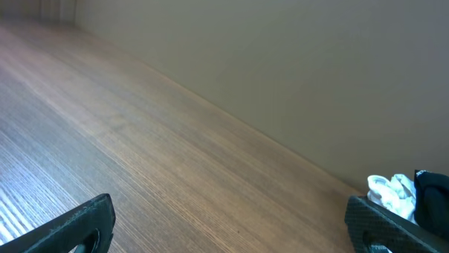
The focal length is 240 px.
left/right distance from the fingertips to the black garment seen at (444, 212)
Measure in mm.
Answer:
right: 305 millimetres
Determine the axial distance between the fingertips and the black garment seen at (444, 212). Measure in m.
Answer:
0.192 metres
